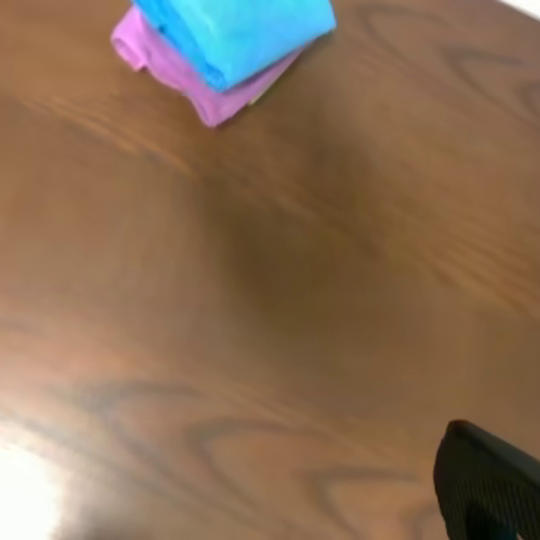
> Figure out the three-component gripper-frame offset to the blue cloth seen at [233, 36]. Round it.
Should be 2 cm to the right, 7 cm up and 37 cm forward.
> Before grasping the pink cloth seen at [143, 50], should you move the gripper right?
nope
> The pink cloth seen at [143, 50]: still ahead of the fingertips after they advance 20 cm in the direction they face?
yep
